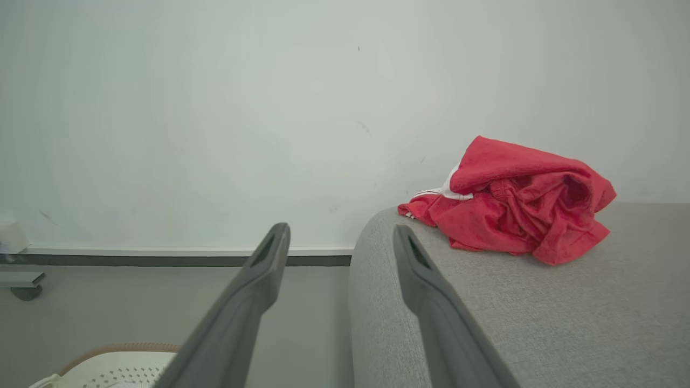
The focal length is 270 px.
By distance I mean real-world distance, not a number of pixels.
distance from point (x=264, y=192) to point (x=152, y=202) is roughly three hundred seven millimetres
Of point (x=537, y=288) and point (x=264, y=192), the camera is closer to point (x=537, y=288).
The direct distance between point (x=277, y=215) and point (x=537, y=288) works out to six hundred fifteen millimetres.
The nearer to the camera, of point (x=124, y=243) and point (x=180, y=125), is point (x=180, y=125).
